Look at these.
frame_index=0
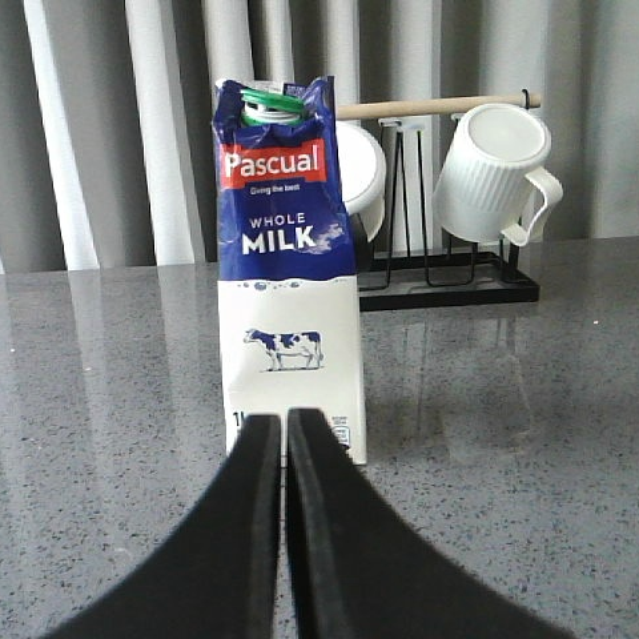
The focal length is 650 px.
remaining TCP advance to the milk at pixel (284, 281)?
The forward distance from the fingertips along the tool axis to the milk at pixel (284, 281) is 196 mm.

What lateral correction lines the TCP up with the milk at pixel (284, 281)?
Seen from the wrist camera, the milk at pixel (284, 281) is offset from the fingertips by 2 mm to the left.

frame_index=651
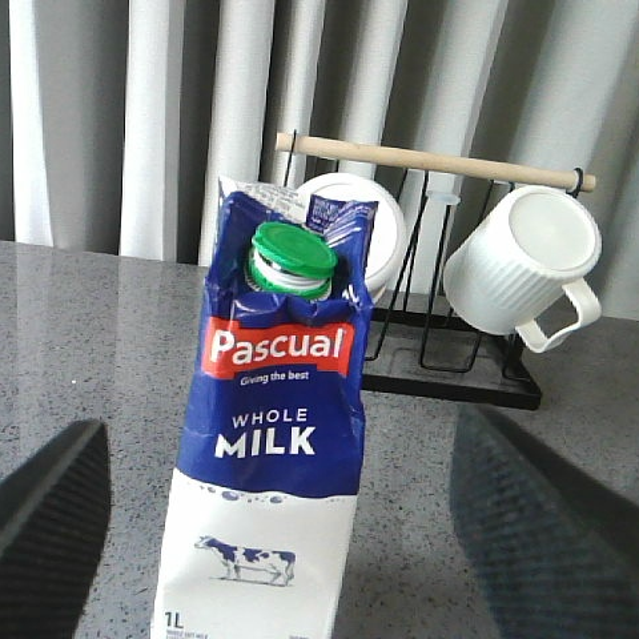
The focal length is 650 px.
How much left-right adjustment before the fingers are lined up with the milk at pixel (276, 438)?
With respect to the gripper tips, the lateral displacement of the milk at pixel (276, 438) is 5 mm to the left.

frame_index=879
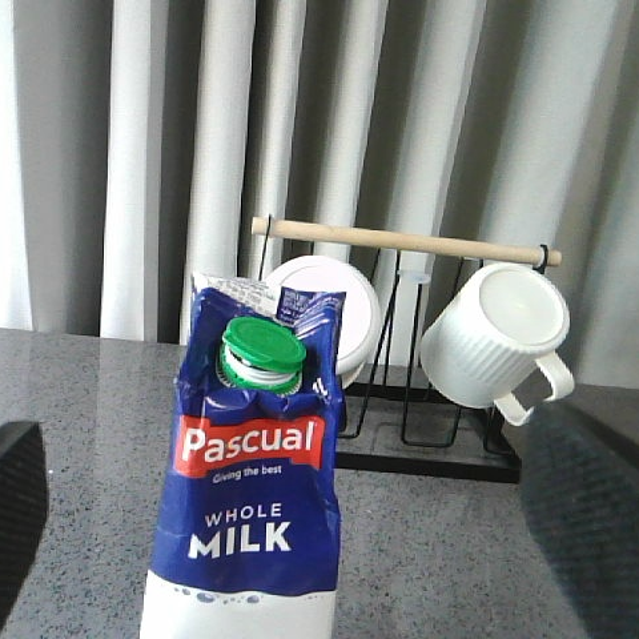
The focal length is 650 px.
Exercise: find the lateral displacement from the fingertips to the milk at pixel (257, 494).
The off-center distance of the milk at pixel (257, 494) from the gripper centerline is 11 mm to the left.

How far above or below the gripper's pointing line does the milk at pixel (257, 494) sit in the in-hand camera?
Viewed through the wrist-mounted camera, the milk at pixel (257, 494) is displaced vertically from the gripper's boresight by 73 mm down.

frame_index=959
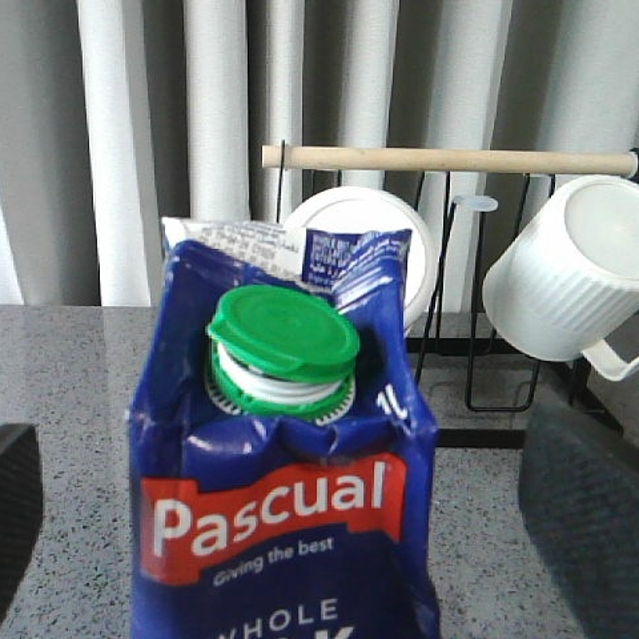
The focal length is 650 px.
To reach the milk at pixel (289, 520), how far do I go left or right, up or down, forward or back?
The fingertips will meet the milk at pixel (289, 520) after a gripper-frame move of 1 mm to the left, 15 mm down and 7 mm forward.

